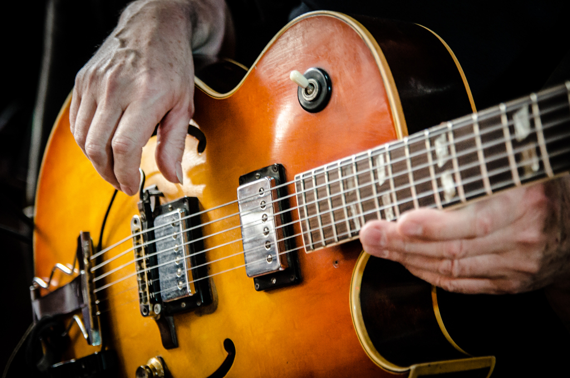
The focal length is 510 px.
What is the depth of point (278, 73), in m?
0.430
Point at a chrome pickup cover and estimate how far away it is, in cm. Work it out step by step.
Position in the image: (259, 227)
Edges: (256, 180), (263, 274)
Size in the image = √((263 − 256)² + (274 − 180)²) = 94 px
Actual size ≈ 7.4 cm
Distance = focal length × actual size ÷ size in the image = 510 × 7.4 ÷ 94 = 40.1 cm
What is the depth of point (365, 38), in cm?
37.1
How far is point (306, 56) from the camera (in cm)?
40.9
